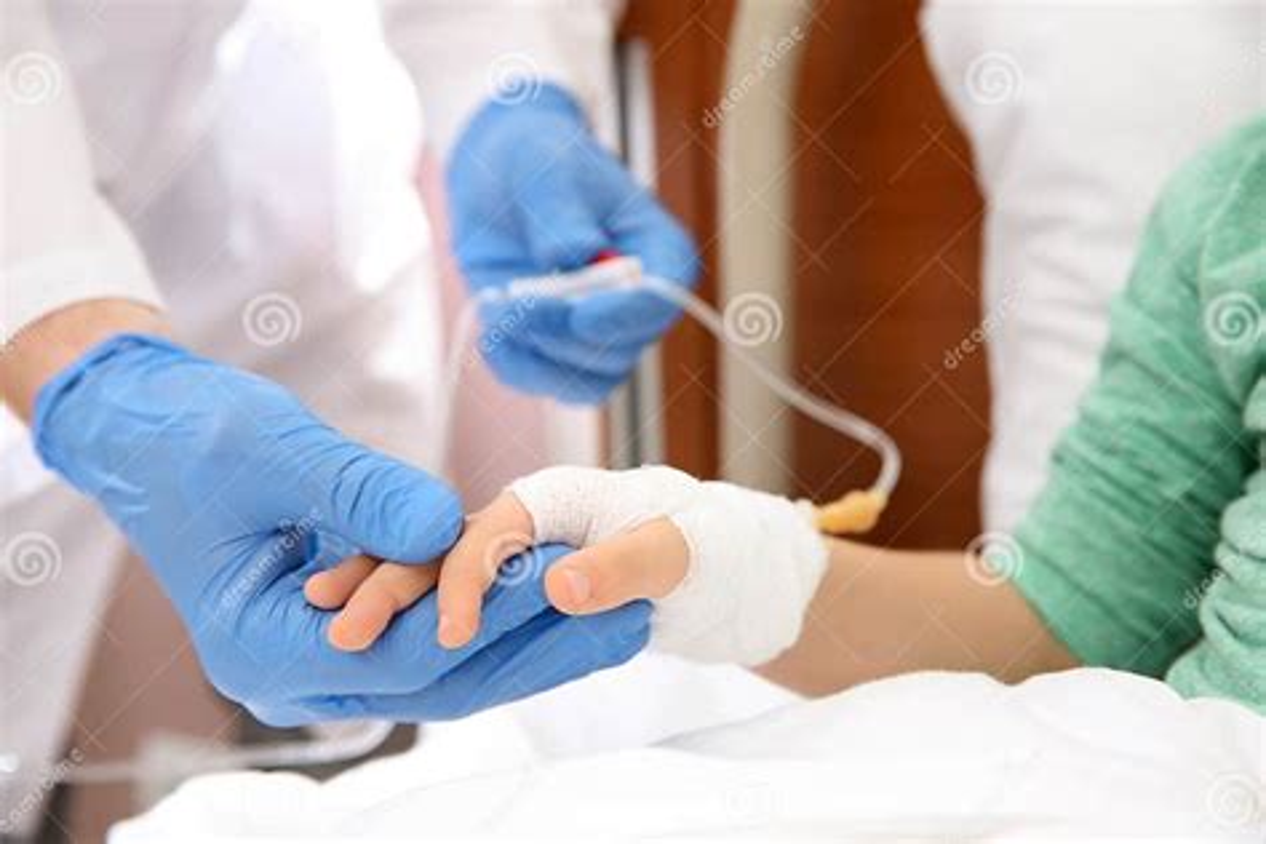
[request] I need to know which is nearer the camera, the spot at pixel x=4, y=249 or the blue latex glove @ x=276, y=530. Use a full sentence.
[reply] In the depth comparison of the spot at pixel x=4, y=249 and the blue latex glove @ x=276, y=530, the closer one is the blue latex glove @ x=276, y=530.
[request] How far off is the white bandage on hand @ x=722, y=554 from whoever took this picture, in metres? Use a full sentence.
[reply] The white bandage on hand @ x=722, y=554 is at a depth of 0.612 m.
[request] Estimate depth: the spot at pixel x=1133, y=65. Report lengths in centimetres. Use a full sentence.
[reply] The distance between the lens and the spot at pixel x=1133, y=65 is 86.6 cm.
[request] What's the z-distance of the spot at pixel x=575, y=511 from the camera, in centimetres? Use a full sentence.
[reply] Relative to the camera, the spot at pixel x=575, y=511 sits at a depth of 58.6 cm.
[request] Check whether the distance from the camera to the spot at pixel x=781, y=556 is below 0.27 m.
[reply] Nope
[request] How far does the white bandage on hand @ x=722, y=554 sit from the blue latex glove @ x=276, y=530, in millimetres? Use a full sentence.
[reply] The 3D distance between the blue latex glove @ x=276, y=530 and the white bandage on hand @ x=722, y=554 comes to 124 mm.
